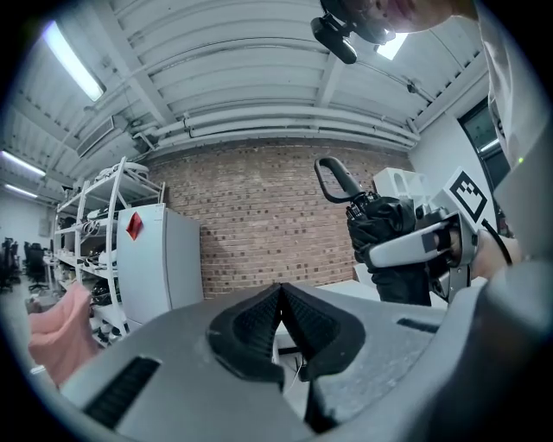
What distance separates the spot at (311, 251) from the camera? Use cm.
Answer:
around 127.8 cm
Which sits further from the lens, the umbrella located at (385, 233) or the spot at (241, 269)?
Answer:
the spot at (241, 269)
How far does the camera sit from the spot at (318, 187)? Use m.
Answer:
around 1.408 m
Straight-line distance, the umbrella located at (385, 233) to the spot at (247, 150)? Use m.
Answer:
around 1.636 m
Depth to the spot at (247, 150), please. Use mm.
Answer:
around 1443 mm
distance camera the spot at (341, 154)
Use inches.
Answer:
around 60.0 in
